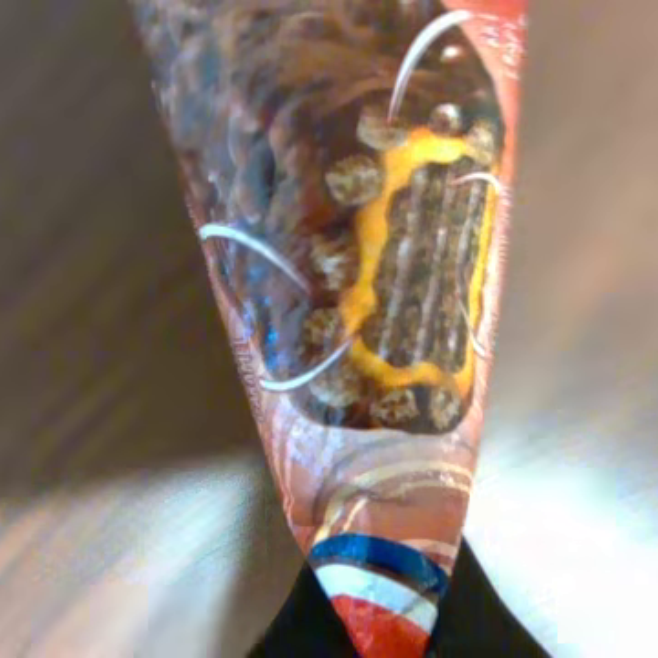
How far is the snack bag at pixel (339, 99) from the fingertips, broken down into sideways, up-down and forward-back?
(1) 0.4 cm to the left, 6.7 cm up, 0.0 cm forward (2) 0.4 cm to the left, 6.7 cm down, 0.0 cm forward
1
